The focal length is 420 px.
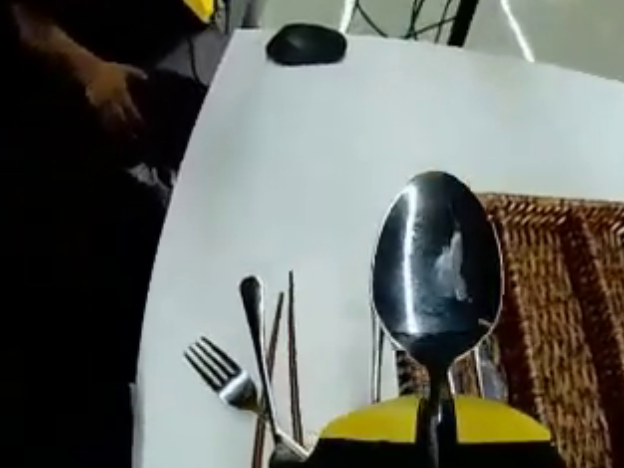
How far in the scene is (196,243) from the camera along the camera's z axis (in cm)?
35.7

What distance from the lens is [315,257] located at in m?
0.351

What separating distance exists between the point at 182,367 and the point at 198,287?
2.63 inches

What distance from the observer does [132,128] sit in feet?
2.406

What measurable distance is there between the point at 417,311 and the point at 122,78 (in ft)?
2.518

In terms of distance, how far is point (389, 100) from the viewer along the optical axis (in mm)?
459

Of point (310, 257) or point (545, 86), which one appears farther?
point (545, 86)

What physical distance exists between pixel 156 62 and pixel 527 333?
869 mm

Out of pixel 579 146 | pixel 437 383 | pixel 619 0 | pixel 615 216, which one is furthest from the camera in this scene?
pixel 619 0

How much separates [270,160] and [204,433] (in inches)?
9.97

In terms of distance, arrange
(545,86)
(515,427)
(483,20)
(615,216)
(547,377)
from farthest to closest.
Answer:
(483,20) > (545,86) > (615,216) > (547,377) > (515,427)

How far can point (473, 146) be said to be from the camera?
0.424 m

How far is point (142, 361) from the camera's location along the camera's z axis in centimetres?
30.0

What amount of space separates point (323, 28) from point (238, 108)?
15.8cm

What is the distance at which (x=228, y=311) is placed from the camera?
0.324m

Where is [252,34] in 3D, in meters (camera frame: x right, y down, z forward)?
(-0.094, -0.265, 0.526)

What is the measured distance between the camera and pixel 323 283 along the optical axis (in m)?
0.339

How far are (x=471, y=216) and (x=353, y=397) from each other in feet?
0.663

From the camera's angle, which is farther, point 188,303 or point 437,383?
point 188,303

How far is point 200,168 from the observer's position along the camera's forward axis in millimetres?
401

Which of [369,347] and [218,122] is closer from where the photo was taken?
[369,347]

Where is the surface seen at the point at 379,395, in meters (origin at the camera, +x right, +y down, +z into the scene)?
(0.045, 0.120, 0.293)

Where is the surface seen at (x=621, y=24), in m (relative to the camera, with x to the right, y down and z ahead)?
(2.341, -1.690, 2.344)
